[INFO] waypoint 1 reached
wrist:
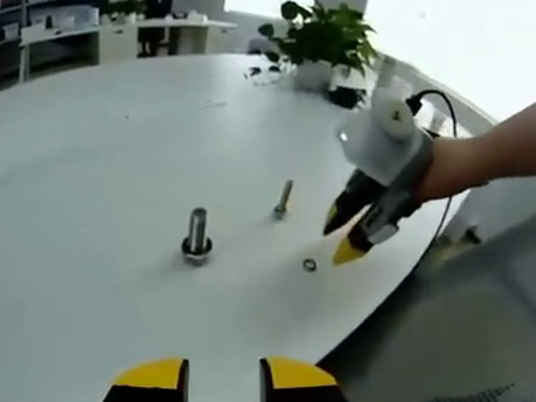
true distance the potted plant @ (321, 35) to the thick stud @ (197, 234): 888 mm
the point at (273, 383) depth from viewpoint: 86 mm
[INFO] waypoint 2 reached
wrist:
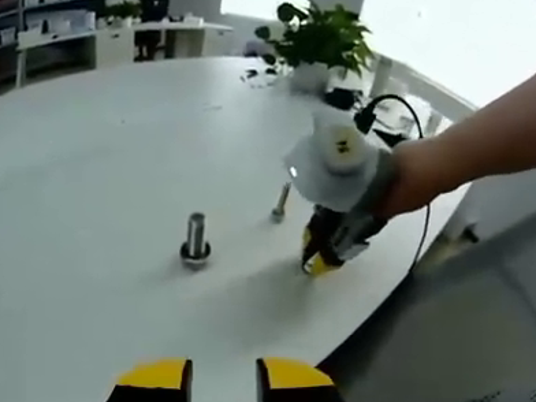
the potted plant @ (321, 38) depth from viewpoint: 885 mm
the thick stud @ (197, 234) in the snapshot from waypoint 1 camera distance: 299 mm
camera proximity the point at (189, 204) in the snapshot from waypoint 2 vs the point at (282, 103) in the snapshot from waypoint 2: The point at (189, 204) in the snapshot from waypoint 2
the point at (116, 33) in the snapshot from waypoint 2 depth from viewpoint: 2193 mm
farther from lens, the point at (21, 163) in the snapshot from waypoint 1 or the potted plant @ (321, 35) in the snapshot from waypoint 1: The potted plant @ (321, 35) in the snapshot from waypoint 1
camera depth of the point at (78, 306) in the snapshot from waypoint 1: 237 mm
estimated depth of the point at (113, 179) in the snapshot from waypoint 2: 412 mm
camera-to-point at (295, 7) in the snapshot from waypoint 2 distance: 860 mm
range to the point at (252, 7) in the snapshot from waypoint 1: 3393 mm
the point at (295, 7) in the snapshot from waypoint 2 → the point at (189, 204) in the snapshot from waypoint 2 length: 861 mm
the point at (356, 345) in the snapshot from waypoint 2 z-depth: 293 mm
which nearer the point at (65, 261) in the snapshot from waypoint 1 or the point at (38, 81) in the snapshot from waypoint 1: The point at (65, 261) in the snapshot from waypoint 1
